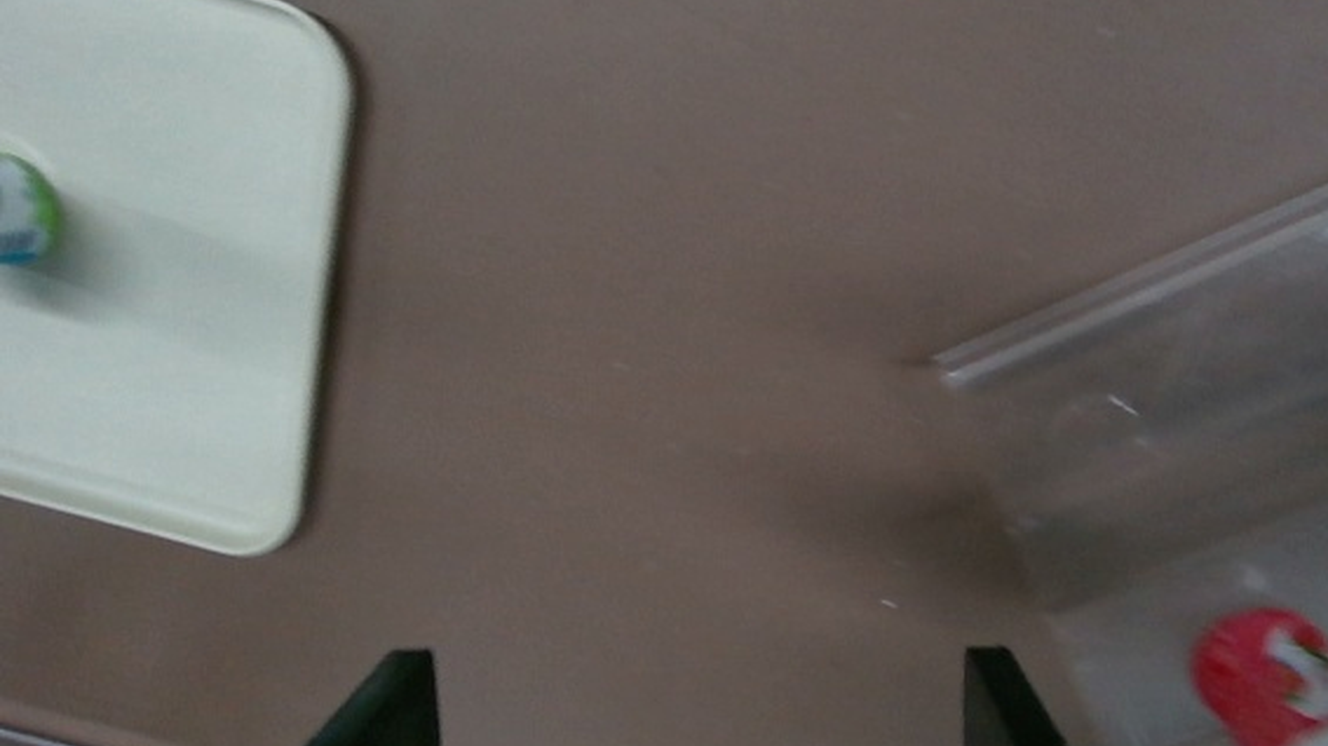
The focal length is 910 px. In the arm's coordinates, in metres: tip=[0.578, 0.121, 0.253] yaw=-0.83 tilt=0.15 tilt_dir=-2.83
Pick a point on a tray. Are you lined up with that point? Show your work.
Tray: at (179, 320)
Spot straight below the gripper: (779, 310)
Error right in the picture ≈ -0.284 m
Error up in the picture ≈ -0.002 m
Picture right, in the arm's axes = (cos(yaw), sin(yaw)) = (cos(-0.83), sin(-0.83)) = (0.675, -0.738)
Picture up, in the arm's axes = (-sin(yaw), cos(yaw)) = (0.738, 0.675)
Move = error right × picture right + error up × picture up = -0.284 × (0.675, -0.738) + (-0.002) × (0.738, 0.675) = (-0.193, 0.208) m
Target = tip + move = (0.578, 0.121) + (-0.193, 0.208) = (0.385, 0.329) m
Distance to move = √((-0.193)² + 0.208²) = 0.284 m
Lined up (within 0.02 m)? 0.284 ≥ 0.02, so no
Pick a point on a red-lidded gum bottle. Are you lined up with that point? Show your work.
Red-lidded gum bottle: at (1315, 723)
Spot straight below the gripper: (779, 310)
Error right in the picture ≈ 0.173 m
Error up in the picture ≈ -0.100 m
Picture right, in the arm's axes = (cos(yaw), sin(yaw)) = (cos(-0.83), sin(-0.83)) = (0.675, -0.738)
Picture up, in the arm's axes = (-sin(yaw), cos(yaw)) = (0.738, 0.675)
Move = error right × picture right + error up × picture up = 0.173 × (0.675, -0.738) + (-0.100) × (0.738, 0.675) = (0.043, -0.195) m
Target = tip + move = (0.578, 0.121) + (0.043, -0.195) = (0.621, -0.074) m
Distance to move = √(0.043² + (-0.195)²) = 0.200 m
Lined up (within 0.02 m)? 0.200 ≥ 0.02, so no
